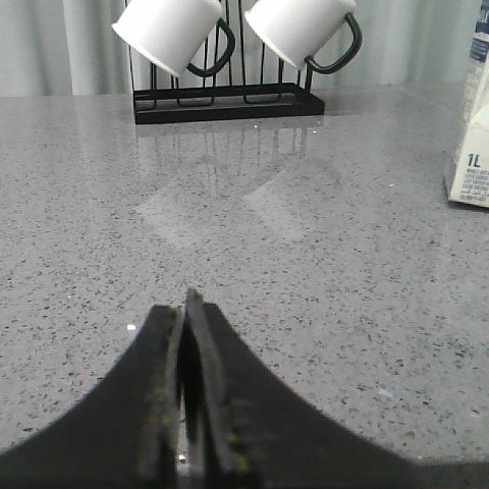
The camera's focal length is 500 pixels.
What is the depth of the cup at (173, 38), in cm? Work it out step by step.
True size ≈ 12.2 cm
Edges: (123, 38), (234, 38)
Apparent size = 234 - 123 = 111 px
Depth = focal length * true size / apparent size = 500 * 12.2 / 111 = 55.0 cm
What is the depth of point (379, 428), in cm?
18.4
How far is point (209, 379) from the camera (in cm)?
7.9
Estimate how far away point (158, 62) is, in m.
0.514
